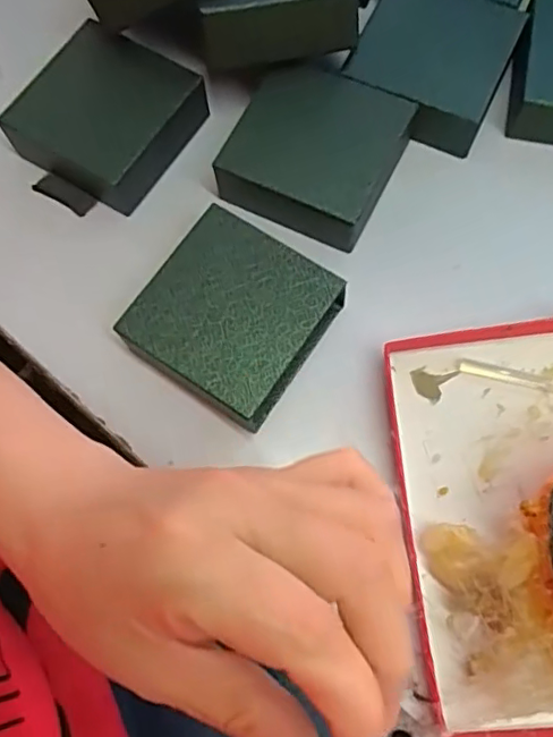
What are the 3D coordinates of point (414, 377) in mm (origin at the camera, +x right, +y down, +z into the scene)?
(76, 5, 349)

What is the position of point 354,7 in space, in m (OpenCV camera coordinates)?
(0.044, -0.207, 0.354)

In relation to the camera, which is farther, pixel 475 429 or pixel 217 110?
pixel 217 110

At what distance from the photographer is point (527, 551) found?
0.898ft

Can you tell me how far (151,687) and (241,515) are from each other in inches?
2.38

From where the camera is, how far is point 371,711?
16.4cm

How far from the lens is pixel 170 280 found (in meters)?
0.35

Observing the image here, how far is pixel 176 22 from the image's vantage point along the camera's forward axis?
0.39 m

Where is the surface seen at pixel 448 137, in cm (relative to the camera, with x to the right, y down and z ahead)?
(10.6, -14.3, 38.6)

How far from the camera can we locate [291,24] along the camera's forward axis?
1.177 ft

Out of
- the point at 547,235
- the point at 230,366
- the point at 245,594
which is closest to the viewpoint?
the point at 245,594

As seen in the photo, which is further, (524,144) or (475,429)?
(524,144)

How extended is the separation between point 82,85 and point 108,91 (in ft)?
0.06

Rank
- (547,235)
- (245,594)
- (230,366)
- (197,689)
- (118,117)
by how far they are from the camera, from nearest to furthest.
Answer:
(245,594) < (197,689) < (230,366) < (118,117) < (547,235)

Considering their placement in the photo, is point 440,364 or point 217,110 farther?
point 217,110

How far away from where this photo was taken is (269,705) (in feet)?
0.59

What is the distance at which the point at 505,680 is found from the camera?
27.4 centimetres

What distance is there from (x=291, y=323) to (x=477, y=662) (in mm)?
184

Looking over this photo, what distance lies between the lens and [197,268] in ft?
1.13

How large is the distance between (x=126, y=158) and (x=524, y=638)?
0.32 m

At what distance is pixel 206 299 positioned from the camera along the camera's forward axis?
33.7 centimetres

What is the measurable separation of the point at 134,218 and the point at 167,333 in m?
0.10

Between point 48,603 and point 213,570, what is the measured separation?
0.230ft
